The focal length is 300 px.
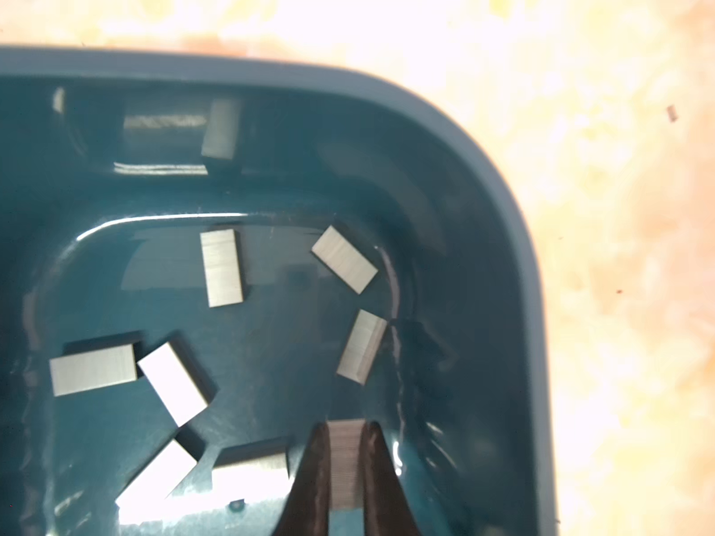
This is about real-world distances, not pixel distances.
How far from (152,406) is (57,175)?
0.08 m

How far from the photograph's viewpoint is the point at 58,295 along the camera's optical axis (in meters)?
0.10

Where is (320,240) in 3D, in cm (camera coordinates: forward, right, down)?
(11.9, -1.5, -1.0)

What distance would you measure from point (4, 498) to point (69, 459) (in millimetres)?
18

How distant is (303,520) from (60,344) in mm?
108

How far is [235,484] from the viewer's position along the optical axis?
0.11m

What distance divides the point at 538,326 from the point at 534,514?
0.128ft

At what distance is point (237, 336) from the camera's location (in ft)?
0.38

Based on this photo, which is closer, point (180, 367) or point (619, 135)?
point (180, 367)

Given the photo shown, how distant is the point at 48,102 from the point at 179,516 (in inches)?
5.11

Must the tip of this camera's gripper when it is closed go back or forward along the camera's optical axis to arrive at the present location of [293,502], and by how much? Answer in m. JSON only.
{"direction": "back", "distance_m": 0.031}

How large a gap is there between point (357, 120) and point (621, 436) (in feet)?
0.61

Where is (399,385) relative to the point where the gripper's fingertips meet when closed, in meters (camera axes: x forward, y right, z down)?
(0.030, 0.022, -0.005)

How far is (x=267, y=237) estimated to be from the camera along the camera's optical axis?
0.388 feet

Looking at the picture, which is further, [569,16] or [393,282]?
[569,16]

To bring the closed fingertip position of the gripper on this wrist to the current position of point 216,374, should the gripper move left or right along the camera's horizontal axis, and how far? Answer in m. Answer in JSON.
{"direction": "left", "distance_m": 0.049}

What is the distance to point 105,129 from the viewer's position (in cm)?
7.0

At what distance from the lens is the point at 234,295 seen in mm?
113

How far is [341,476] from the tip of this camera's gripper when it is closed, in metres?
0.02

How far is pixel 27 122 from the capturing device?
0.207ft

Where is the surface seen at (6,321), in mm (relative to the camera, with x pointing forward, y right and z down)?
(95, -119, 17)

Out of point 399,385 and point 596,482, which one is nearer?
point 399,385

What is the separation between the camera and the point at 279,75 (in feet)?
0.21

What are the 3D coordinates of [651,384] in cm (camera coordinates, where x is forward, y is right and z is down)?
(15.7, 14.7, 5.4)

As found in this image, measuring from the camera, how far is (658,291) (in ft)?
0.53
